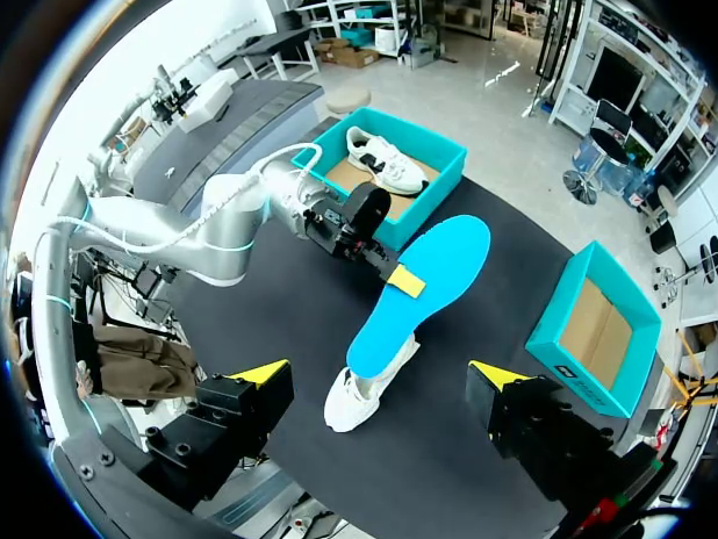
Quick check: how far is the shoe seen at (360, 397) from the insole seen at (424, 296)? Tell me briefly.
Just about 21.1 centimetres.
distance from camera to the insole seen at (424, 296)? Tell me briefly.
I'd estimate 28.3 centimetres.
Which one is closer to the lens, point (457, 167) or the shoe seen at (360, 397), in this image? Tell me briefly.
It's the shoe seen at (360, 397).
How distant is point (436, 476) from point (482, 467)? Tell me briefly.
Best guess: 11.6 centimetres.
